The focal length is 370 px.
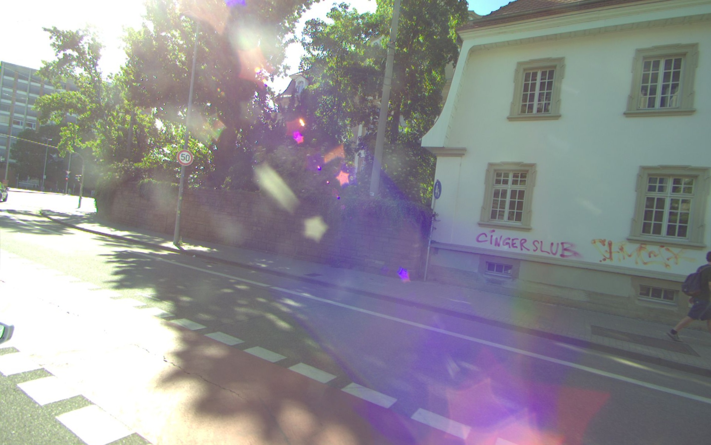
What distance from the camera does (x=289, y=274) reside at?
10.5 meters

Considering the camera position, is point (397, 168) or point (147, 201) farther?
point (147, 201)

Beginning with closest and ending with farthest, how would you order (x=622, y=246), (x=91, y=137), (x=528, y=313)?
(x=528, y=313) → (x=622, y=246) → (x=91, y=137)

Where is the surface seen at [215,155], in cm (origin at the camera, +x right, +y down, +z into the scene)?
(-808, -419, 2085)

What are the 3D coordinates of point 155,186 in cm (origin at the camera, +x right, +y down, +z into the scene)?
(-1052, -232, 1906)

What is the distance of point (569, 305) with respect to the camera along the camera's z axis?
33.6 feet

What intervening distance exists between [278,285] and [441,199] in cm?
628

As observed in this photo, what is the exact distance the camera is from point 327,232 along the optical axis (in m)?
13.4

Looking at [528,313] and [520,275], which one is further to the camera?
[520,275]

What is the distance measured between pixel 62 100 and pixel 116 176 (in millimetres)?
18127

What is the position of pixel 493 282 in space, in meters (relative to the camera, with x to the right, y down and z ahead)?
(4.21, 1.49, 11.31)

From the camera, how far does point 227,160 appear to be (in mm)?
18443

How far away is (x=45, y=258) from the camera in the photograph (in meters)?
8.36

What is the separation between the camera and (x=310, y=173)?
48.4ft

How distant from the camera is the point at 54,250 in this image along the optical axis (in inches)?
379

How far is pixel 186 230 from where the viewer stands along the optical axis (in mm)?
17666

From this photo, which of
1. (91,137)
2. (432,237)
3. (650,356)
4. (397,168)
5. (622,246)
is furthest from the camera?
(91,137)

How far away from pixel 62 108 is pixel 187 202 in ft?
78.3

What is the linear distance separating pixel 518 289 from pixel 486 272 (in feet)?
3.48

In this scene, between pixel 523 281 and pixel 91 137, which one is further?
pixel 91 137

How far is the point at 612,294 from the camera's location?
980 centimetres

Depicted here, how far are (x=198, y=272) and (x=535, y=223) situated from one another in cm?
964

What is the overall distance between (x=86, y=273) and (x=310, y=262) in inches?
295
